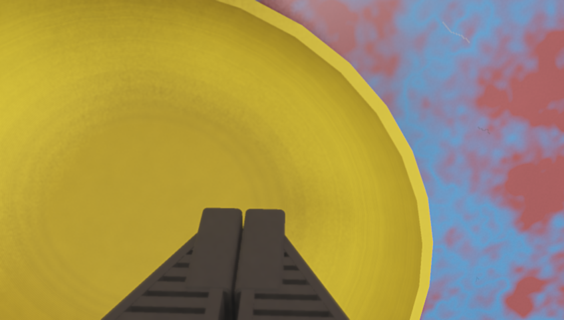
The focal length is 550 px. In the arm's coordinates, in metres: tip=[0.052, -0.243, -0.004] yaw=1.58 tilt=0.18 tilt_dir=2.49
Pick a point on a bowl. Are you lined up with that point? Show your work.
Bowl: pixel (187, 141)
Going straight down, the gripper lands at: (240, 148)
Offset right in the picture ≈ -0.017 m
Offset up in the picture ≈ 0.002 m
Picture right, in the arm's axes = (cos(yaw), sin(yaw)) = (cos(1.58), sin(1.58)) = (-0.009, 1.000)
Picture up, in the arm's axes = (-sin(yaw), cos(yaw)) = (-1.000, -0.009)
Move = offset right × picture right + offset up × picture up = -0.017 × (-0.009, 1.000) + 0.002 × (-1.000, -0.009) = (-0.002, -0.017) m
Target = tip + move = (0.052, -0.243) + (-0.002, -0.017) = (0.050, -0.260) m
Distance to move = √((-0.002)² + (-0.017)²) = 0.017 m
Lined up (within 0.02 m)? 0.017 < 0.02, so yes
